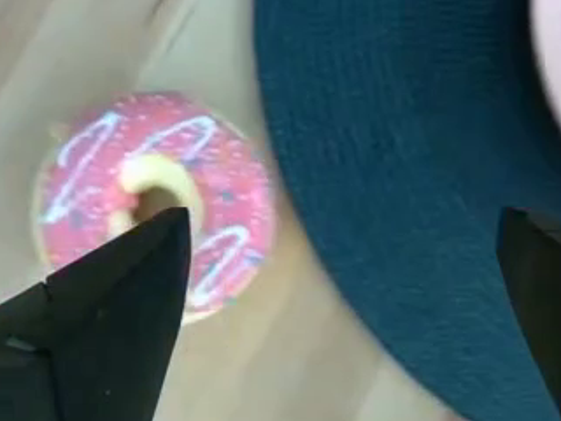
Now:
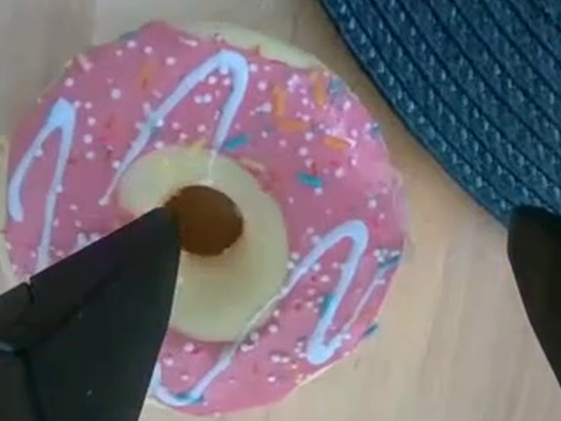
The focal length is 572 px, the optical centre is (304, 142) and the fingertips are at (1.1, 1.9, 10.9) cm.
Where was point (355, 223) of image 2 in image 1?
[242, 228]
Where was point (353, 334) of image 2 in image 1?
[219, 294]
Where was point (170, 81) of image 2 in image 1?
[172, 121]
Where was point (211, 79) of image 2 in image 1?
[193, 127]
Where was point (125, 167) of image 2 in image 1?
[131, 157]
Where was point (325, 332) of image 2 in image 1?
[205, 286]
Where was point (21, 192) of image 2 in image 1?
[69, 152]
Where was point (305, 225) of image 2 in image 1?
[215, 219]
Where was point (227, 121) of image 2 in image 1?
[193, 151]
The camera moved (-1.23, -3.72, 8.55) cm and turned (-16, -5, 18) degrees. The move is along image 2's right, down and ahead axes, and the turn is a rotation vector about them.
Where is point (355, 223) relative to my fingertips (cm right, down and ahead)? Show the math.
Match in image 1: (242, 228)
Lens distortion: small
Corrected for the turn = (242, 228) rotated by (16, 5, -18) degrees = (296, 77)
Shift in y = 77 - 223 = -146 px
Pixels from centre = 77 - 142 = -65 px
Depth = (focal length · move down - pixels from centre · move ahead) / shift = (572 · (-3.72) - (-65) · 8.55) / (-146) = (-2127.84 - (-555.75)) / (-146) = -1572.09 / (-146) = 10.8 cm
Right of the camera = (x - centre x) · depth / focal length = (355 - 304) · 10.8 / 572 = 1.0 cm
Down from the camera = (y - centre y) · depth / focal length = (223 - 142) · 10.8 / 572 = 1.5 cm
Offset = (right, down, depth) - fingertips = (1.0, 1.5, 10.8) - (1.1, 1.9, 10.9) = (-0.1, -0.4, -0.1) cm
If I closed now, would that point be between the fingertips? yes
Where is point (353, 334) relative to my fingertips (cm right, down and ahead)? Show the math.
Match in image 1: (219, 294)
Lens distortion: small
Corrected for the turn = (219, 294) rotated by (16, 5, -18) degrees = (296, 143)
Shift in y = 143 - 334 = -191 px
Pixels from centre = 143 - 142 = 1 px
Depth = (focal length · move down - pixels from centre · move ahead) / shift = (572 · (-3.72) - 1 · 8.55) / (-191) = (-2127.84 - 8.55) / (-191) = -2136.39 / (-191) = 11.2 cm
Right of the camera = (x - centre x) · depth / focal length = (353 - 304) · 11.2 / 572 = 1.0 cm
Down from the camera = (y - centre y) · depth / focal length = (334 - 142) · 11.2 / 572 = 3.8 cm
Offset = (right, down, depth) - fingertips = (1.0, 3.8, 11.2) - (1.1, 1.9, 10.9) = (-0.1, 1.9, 0.3) cm
If I closed now, would that point be between the fingertips? no
